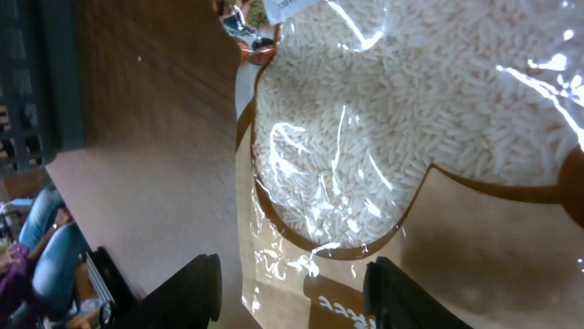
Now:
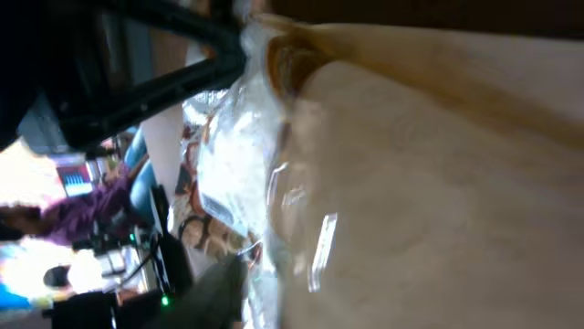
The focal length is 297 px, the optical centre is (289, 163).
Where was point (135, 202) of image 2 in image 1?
[41, 288]
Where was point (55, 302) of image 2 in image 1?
out of view
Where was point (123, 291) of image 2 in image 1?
out of view
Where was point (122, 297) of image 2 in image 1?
out of view
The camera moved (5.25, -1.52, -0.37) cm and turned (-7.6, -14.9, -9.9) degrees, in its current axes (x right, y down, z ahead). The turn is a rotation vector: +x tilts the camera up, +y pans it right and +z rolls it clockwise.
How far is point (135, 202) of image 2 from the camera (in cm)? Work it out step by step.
Match in image 1: (41, 288)
Lens distortion: small
Without the rotation = (41, 288) rotated by (7.6, 14.9, 9.9) degrees = (145, 199)
Parallax in x = 145 - 135 = 10 px
Pixels from centre = 145 - 289 = -144 px
Depth = (focal length × move right - pixels from centre × move ahead) / parallax = (297 × 5.25 - (-144) × (-0.37)) / 10 = (1559.25 - 53.28) / 10 = 1505.97 / 10 = 150.6 cm
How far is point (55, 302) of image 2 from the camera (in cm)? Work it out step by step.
Match in image 1: out of view, so can't triangulate
Depth by eye ≈ 34.2 cm
